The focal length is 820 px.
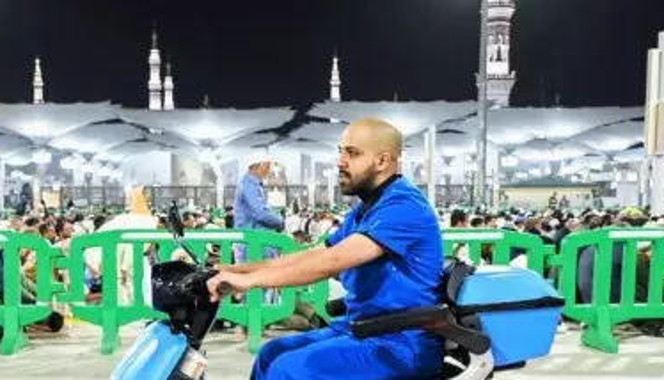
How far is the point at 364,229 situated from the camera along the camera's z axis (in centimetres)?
294

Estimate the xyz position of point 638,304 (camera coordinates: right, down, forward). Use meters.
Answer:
(2.85, 1.10, 8.12)

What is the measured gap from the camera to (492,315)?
3042 mm

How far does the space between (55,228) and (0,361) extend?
639cm

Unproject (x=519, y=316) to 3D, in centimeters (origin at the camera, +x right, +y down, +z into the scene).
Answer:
(67, 46, 306)

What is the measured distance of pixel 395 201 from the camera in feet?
9.78

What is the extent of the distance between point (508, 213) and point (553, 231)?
26.1ft

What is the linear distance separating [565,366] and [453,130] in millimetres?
45264

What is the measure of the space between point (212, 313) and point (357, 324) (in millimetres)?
532

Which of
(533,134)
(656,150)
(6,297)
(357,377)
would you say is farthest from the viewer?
(533,134)

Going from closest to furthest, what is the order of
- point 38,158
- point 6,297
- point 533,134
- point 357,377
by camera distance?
point 357,377
point 6,297
point 38,158
point 533,134

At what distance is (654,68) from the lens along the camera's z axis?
401 inches

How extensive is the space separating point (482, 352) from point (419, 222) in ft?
1.75

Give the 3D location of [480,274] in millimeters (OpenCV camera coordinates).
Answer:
(530, 311, 3058)

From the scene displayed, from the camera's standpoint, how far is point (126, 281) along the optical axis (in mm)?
8216

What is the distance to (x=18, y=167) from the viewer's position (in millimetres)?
60746

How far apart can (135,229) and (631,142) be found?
5135cm

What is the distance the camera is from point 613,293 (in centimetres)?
868

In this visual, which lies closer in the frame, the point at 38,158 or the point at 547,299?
the point at 547,299

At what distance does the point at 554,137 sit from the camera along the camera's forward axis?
53156 millimetres

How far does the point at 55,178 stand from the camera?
58.7 m

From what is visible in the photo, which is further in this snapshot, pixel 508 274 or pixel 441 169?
pixel 441 169

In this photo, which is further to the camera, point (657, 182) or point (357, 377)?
point (657, 182)
